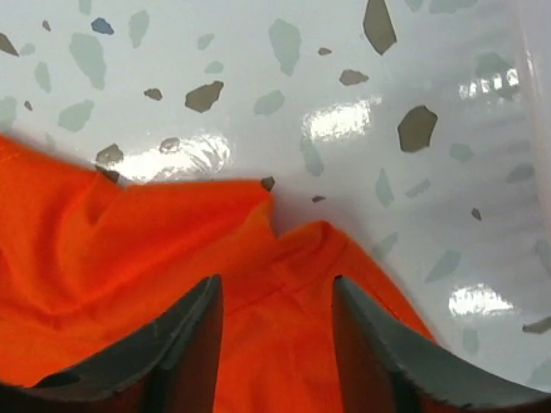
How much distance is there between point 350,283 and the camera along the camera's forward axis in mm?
136

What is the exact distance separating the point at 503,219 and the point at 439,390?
5.81 inches

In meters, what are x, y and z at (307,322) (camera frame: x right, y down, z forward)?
(0.014, 0.052, 0.218)

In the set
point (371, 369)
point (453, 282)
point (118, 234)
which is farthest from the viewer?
point (118, 234)

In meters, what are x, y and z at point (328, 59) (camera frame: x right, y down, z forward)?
(0.022, -0.059, 0.203)

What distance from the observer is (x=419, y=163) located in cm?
20.1

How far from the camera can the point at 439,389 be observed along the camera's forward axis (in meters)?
0.07

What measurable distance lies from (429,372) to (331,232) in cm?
12.2

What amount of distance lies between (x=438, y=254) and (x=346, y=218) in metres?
0.04

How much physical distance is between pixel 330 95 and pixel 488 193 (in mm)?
75

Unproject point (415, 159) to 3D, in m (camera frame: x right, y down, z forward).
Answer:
(0.057, -0.019, 0.201)

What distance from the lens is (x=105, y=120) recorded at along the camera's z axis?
231 millimetres

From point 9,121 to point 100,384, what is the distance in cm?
21.4

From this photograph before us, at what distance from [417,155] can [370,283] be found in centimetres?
5.6

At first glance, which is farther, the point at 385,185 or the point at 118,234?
the point at 118,234

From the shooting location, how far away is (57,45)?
230 millimetres

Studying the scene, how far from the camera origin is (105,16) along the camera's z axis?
223 mm

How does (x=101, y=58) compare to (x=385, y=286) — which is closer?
(x=385, y=286)

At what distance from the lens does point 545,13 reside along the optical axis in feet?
0.58

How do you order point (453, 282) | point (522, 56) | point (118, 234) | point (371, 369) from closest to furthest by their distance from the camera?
point (371, 369)
point (522, 56)
point (453, 282)
point (118, 234)

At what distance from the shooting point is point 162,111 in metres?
0.22

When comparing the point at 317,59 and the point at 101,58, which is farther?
the point at 101,58

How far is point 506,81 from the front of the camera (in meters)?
0.19
